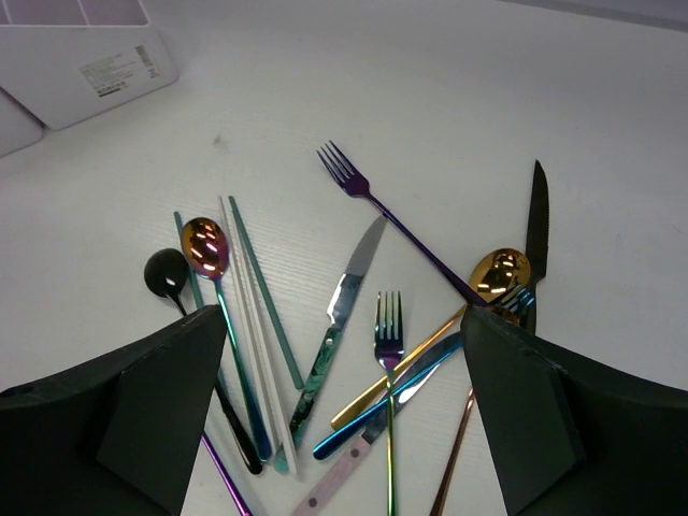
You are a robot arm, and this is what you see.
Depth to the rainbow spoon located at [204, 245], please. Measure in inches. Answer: about 14.1 inches
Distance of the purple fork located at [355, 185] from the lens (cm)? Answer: about 39.5 centimeters
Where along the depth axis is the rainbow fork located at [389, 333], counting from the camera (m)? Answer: about 0.346 meters
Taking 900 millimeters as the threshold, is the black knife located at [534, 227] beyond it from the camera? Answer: nope
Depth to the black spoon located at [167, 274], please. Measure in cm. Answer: about 36.0 centimeters
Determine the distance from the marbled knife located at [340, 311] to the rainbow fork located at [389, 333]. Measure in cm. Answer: about 4.5 centimeters
